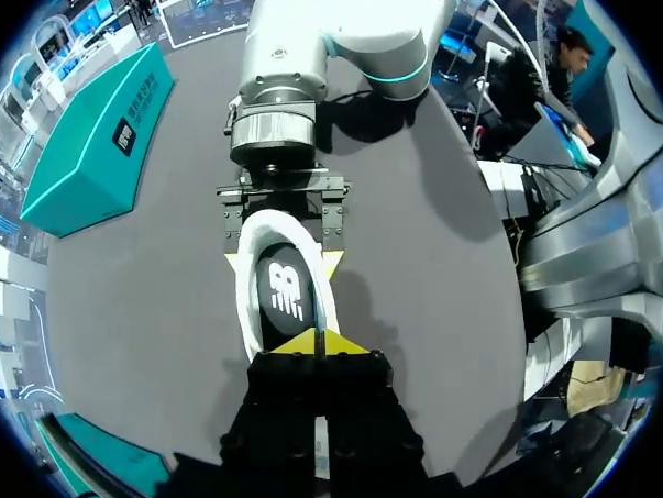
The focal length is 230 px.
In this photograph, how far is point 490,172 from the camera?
60.9 centimetres

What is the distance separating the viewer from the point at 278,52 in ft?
0.524

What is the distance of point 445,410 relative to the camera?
0.235 meters

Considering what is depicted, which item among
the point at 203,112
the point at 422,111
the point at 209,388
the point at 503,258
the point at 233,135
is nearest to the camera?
the point at 233,135

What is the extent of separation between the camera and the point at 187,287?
0.845ft

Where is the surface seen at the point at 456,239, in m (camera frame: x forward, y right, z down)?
(0.302, 0.181, -0.014)

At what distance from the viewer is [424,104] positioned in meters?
0.376

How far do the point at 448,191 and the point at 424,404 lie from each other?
310 millimetres

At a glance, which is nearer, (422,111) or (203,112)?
(203,112)

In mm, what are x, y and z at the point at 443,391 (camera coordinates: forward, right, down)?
(243, 150, 193)

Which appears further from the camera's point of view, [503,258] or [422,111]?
[422,111]

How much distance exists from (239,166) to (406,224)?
252mm

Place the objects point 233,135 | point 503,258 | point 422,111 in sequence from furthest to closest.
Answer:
1. point 422,111
2. point 503,258
3. point 233,135

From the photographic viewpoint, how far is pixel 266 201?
0.939ft

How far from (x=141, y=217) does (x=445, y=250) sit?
0.463m

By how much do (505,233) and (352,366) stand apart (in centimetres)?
37.7

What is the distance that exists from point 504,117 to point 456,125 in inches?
41.74

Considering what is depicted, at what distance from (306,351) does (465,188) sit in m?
0.361

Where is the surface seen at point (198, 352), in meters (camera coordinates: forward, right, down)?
(0.237, -0.167, 0.131)

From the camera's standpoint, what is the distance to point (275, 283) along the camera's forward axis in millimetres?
226

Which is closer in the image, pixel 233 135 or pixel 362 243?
pixel 233 135

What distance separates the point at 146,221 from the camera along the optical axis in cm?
27.4

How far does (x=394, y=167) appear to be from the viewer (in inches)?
12.79
